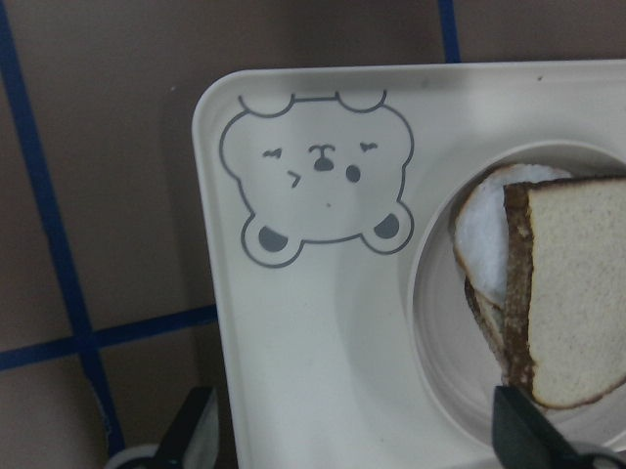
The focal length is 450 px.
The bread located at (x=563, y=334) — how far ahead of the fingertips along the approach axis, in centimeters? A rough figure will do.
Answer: 9
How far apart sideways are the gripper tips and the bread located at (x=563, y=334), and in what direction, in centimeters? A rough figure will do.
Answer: 12 to the right
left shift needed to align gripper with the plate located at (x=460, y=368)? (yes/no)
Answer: no
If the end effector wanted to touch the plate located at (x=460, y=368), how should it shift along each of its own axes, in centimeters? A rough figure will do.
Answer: 7 to the right, then 4 down, then 11 forward
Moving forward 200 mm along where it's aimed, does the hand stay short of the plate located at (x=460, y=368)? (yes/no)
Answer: no
